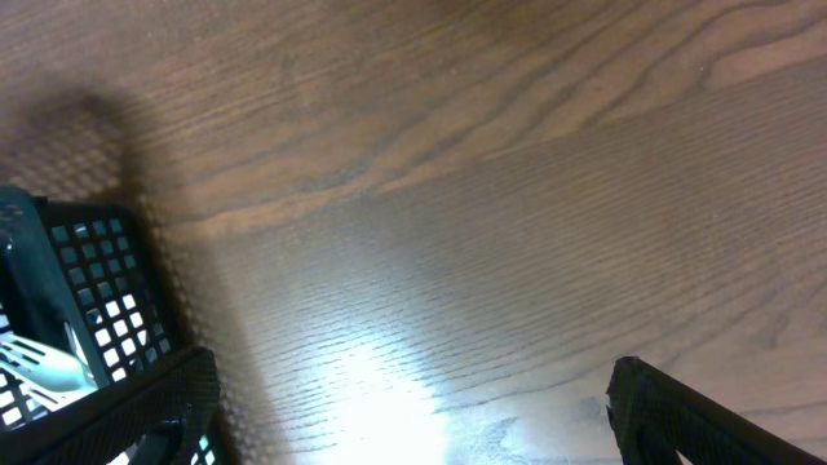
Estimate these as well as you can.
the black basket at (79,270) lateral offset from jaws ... Left: 18.1 centimeters
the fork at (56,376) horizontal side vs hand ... Left
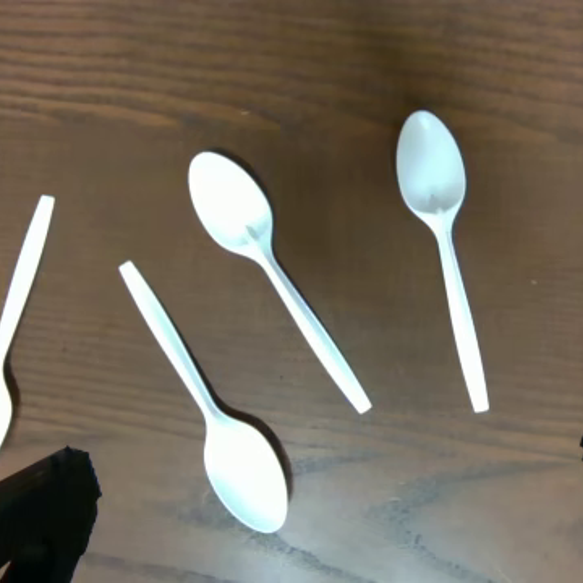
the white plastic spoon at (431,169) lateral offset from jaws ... Right: 5.3 centimeters
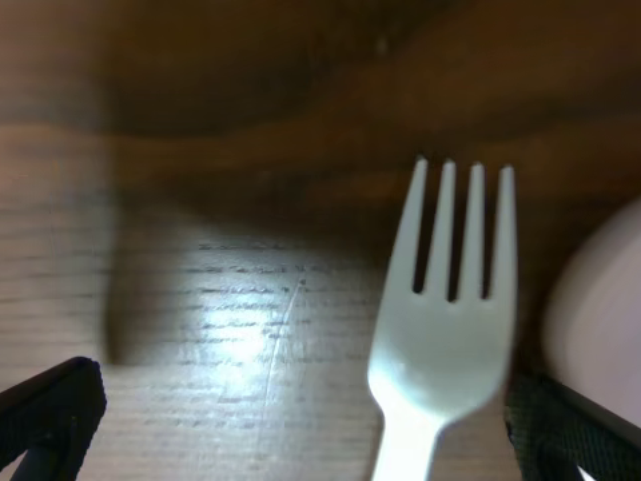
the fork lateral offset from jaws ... Right: 2.7 centimeters
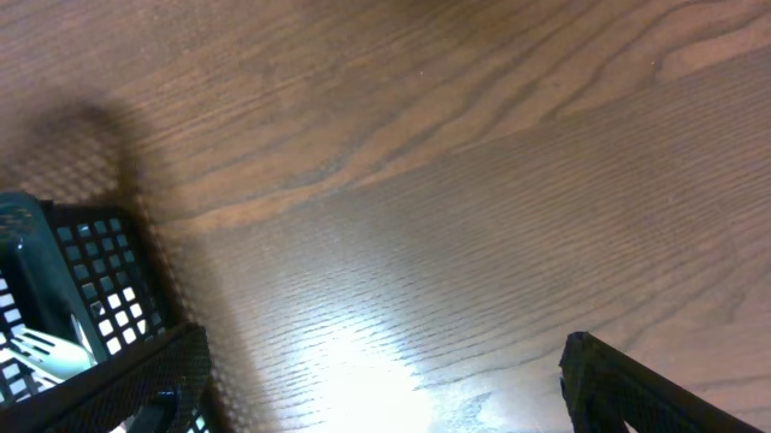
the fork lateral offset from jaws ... Left: 24.2 centimeters
